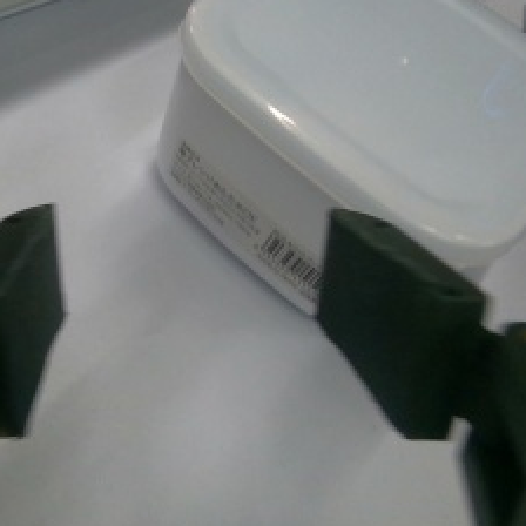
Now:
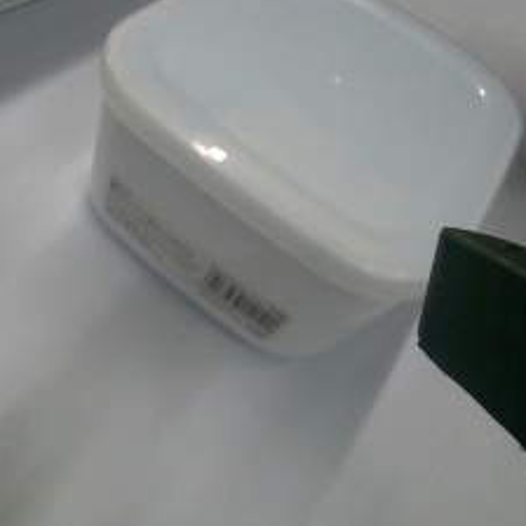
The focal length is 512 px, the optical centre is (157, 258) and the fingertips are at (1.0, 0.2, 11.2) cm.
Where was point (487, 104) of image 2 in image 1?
out of view
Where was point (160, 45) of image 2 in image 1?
[238, 19]
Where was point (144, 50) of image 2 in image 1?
[223, 23]
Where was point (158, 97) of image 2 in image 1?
[236, 64]
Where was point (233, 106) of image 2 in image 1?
[306, 78]
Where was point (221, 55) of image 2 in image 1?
[296, 32]
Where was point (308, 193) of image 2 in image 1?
[377, 160]
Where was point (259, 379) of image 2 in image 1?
[305, 343]
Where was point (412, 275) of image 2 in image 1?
[473, 240]
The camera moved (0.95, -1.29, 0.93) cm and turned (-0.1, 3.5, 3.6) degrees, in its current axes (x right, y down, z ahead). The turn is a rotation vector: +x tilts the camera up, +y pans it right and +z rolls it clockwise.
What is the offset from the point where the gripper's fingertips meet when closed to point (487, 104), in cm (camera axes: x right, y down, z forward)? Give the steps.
Match in image 1: out of view, so can't triangulate
Depth ≈ 16.7 cm
Right of the camera ≈ 10.9 cm
Down from the camera ≈ -5.1 cm
Offset = (right, down, depth) - fingertips = (10.9, -5.1, 16.7) - (1.0, 0.2, 11.2) = (9.9, -5.3, 5.5) cm
If I closed now, would that point be between the fingertips? no
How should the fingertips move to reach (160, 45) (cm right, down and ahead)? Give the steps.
Match in image 1: (238, 19)
Lens distortion: small
Without the rotation = (238, 19) rotated by (0.1, -3.5, -3.6) degrees = (191, 16)
Parallax in x = 191 - 160 = 31 px
Pixels from centre = 191 - 157 = 34 px
Depth = (focal length * move right - pixels from centre * move ahead) / parallax = (512 * 0.95 - 34 * 0.93) / 31 = (486.4 - 31.62) / 31 = 454.78 / 31 = 14.7 cm
Right of the camera = (x - centre x) * depth / focal length = (160 - 157) * 14.7 / 512 = 0.1 cm
Down from the camera = (y - centre y) * depth / focal length = (45 - 258) * 14.7 / 512 = -6.1 cm
Offset = (right, down, depth) - fingertips = (0.1, -6.1, 14.7) - (1.0, 0.2, 11.2) = (-0.9, -6.3, 3.5) cm
If I closed now, would that point be between the fingertips? no
